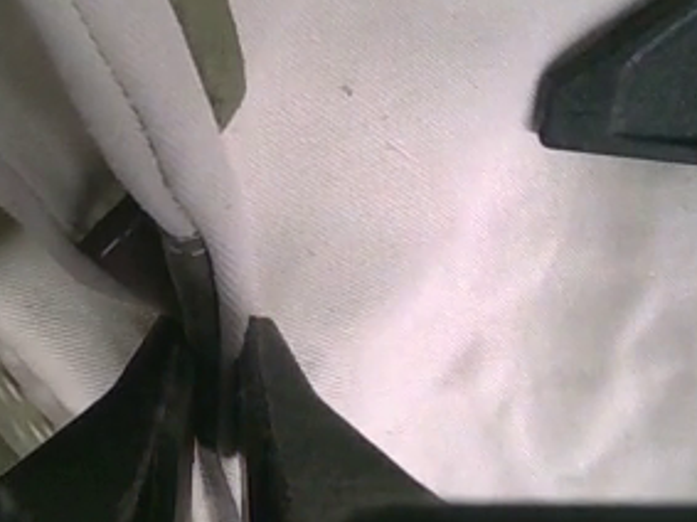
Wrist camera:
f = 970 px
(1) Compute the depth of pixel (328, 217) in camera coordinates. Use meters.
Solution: 0.156 meters
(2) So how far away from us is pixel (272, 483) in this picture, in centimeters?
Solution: 8.4 centimeters
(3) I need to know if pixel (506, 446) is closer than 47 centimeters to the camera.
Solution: Yes
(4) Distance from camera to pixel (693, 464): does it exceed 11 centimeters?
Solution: Yes
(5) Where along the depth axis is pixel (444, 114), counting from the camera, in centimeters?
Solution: 16.4 centimeters
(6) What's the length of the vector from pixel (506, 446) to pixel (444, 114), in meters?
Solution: 0.075 meters
